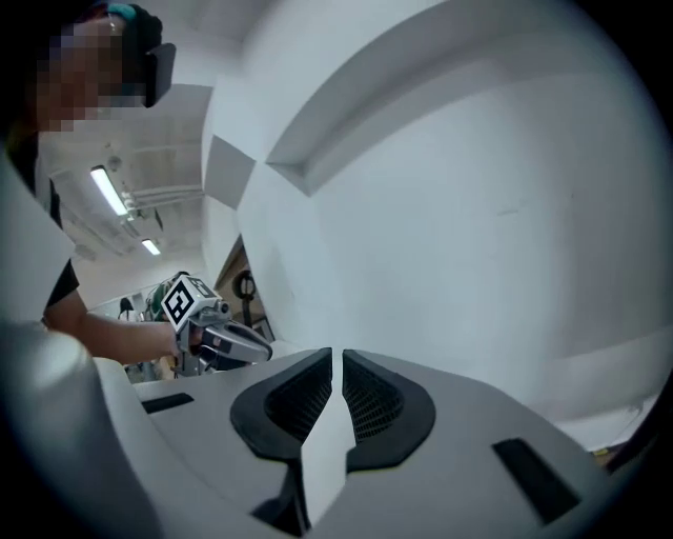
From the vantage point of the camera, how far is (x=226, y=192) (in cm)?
61.7

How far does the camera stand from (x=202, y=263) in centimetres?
372.5

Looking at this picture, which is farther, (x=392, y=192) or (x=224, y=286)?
(x=224, y=286)

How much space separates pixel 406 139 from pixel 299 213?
0.425 m

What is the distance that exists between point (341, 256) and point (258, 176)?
42.5 cm

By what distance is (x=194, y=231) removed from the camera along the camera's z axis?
299.0 cm

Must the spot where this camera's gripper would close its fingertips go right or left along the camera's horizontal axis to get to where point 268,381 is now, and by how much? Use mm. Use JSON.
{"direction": "left", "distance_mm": 26}

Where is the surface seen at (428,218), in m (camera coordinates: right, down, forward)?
(0.219, -0.129, 0.350)

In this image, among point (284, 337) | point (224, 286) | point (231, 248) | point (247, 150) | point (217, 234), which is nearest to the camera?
point (247, 150)

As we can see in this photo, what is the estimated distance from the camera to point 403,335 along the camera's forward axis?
1.569 feet

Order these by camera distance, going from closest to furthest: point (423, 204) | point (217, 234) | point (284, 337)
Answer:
point (423, 204) < point (284, 337) < point (217, 234)

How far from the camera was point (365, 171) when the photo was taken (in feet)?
1.375

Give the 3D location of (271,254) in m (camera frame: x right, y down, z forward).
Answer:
(-0.241, -0.059, 0.540)

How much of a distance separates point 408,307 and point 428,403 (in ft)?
1.445

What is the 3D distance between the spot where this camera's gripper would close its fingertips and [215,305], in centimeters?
23.3

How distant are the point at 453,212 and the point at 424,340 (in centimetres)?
37.1

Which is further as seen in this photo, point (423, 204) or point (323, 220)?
point (323, 220)

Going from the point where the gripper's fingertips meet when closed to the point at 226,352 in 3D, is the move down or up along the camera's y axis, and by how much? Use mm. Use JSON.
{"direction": "down", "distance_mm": 61}

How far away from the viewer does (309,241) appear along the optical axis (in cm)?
58.4

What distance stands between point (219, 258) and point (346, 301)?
1931 millimetres

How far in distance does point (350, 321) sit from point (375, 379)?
572mm

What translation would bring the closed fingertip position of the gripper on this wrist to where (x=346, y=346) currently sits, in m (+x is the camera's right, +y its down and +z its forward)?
(0.037, 0.265, 0.519)

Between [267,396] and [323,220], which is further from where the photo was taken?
[323,220]

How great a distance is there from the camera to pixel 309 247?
0.579 meters

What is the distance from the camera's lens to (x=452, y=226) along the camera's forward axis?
0.318m

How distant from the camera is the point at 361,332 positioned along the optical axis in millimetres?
596

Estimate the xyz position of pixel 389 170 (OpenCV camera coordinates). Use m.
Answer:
(0.136, -0.271, 0.375)
